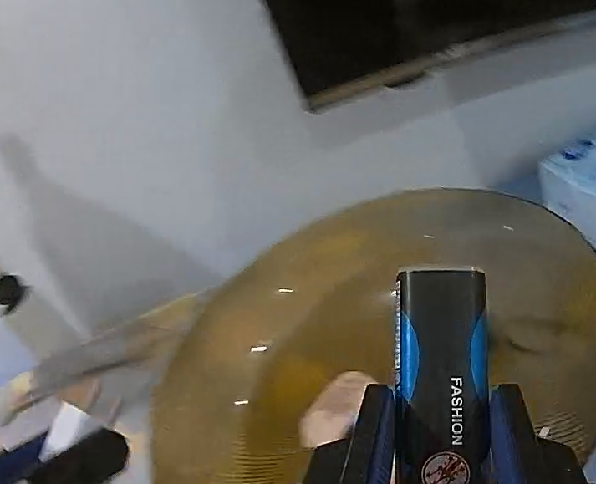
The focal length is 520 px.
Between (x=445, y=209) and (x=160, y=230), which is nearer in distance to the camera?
(x=445, y=209)

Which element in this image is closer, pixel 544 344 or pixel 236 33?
pixel 544 344

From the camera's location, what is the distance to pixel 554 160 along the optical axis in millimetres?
352

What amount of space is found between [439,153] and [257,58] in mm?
178

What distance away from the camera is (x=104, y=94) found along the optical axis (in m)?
0.415

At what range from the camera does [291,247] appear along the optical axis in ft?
1.215

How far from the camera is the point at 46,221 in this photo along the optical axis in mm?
479

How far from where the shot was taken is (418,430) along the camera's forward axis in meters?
0.108

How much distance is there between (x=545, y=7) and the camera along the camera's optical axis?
26.4 centimetres

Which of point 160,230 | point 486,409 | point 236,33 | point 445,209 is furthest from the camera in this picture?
point 160,230

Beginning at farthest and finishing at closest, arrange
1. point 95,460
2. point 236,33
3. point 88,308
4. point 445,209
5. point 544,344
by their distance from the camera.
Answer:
point 88,308
point 236,33
point 445,209
point 544,344
point 95,460

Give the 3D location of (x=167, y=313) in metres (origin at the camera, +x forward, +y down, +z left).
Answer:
(0.458, 0.063, 0.121)

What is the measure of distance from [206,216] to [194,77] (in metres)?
0.130

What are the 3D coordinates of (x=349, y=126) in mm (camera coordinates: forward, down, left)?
(428, -97, -41)

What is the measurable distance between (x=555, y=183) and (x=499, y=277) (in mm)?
105

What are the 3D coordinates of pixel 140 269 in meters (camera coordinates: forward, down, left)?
(0.507, 0.026, 0.162)

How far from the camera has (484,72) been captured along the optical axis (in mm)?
395

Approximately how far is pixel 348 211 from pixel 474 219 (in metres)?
0.093

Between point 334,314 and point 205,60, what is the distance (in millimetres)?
226

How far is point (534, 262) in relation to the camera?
28.4cm

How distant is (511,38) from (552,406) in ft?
0.718

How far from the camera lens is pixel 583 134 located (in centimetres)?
41.7
